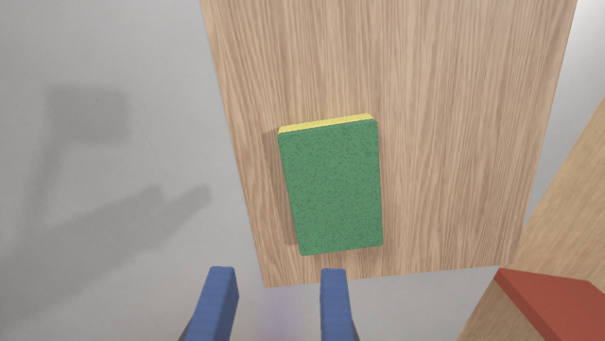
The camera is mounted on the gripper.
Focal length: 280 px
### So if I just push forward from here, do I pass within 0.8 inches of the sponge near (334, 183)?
No

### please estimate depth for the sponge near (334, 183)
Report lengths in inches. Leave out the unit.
8.7

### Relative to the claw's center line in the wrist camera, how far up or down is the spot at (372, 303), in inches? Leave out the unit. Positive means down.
+7.7

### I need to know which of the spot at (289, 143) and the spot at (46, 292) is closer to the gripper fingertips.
spot at (289, 143)

